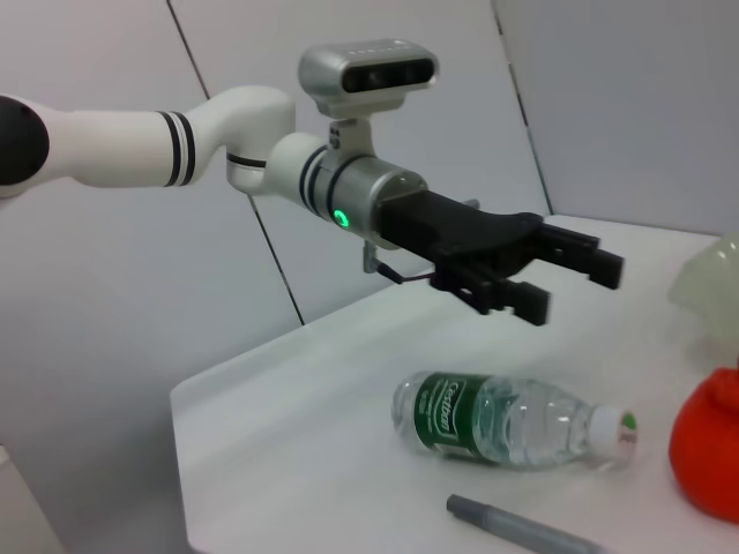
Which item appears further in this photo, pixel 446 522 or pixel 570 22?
pixel 570 22

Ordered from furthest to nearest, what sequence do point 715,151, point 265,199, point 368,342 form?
1. point 265,199
2. point 368,342
3. point 715,151

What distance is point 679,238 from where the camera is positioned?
2.572ft

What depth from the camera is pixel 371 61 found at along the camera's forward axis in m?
0.460

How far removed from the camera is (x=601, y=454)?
438 millimetres

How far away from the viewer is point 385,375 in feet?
2.341

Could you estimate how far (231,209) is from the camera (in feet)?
3.002

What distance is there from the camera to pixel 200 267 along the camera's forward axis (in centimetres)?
91.7

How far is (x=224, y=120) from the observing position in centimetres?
56.1

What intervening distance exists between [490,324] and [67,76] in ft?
1.853

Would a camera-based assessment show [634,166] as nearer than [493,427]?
No

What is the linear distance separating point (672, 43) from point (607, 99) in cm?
13.2

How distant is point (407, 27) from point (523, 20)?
151 mm

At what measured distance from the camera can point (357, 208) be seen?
48.7 centimetres

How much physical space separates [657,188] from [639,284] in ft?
0.527

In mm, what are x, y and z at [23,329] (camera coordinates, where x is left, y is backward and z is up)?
(429, -857, -62)

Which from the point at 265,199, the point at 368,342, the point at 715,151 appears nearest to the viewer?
the point at 715,151

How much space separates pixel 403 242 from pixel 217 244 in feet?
1.657

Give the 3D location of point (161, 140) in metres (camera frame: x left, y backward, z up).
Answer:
(0.164, -0.534, 0.105)

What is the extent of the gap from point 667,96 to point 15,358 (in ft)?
2.640

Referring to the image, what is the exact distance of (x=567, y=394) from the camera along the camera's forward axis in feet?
1.546

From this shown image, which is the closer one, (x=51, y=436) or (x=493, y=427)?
(x=493, y=427)

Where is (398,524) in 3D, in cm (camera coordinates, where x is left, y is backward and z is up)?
(-1.5, -47.7, -16.7)
